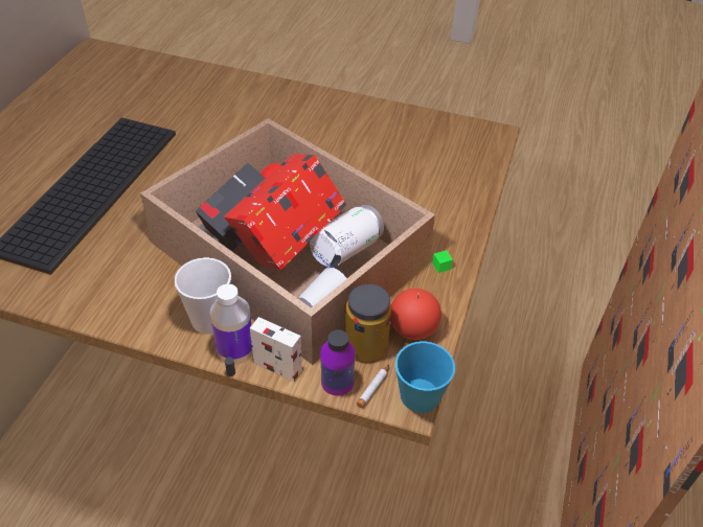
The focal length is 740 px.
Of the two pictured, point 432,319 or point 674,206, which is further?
point 674,206

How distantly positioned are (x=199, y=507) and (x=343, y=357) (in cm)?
92.1

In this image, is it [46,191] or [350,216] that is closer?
[350,216]

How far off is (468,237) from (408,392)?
1.337 ft

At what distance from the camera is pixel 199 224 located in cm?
137.1

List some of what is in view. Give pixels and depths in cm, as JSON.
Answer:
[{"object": "marker", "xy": [372, 387], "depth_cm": 111.8}, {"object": "jar", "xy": [368, 321], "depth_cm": 109.3}, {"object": "box", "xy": [286, 210], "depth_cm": 114.6}, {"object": "bottle", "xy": [337, 364], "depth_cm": 106.5}]

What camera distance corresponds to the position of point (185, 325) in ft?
3.964

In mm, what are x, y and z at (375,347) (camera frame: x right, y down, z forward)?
(36, 130, 1135)

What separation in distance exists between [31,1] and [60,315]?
0.799 meters

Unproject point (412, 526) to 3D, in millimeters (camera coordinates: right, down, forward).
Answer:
(146, 629, 1760)

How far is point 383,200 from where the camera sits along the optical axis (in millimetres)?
1286

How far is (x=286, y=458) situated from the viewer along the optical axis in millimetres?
1877

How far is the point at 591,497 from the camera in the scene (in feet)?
4.837

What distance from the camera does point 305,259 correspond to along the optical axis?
1314 mm

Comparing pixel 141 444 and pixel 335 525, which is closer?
pixel 335 525

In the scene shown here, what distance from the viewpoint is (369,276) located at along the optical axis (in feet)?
3.796

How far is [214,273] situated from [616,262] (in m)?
1.617

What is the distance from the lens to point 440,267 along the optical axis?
129.4cm
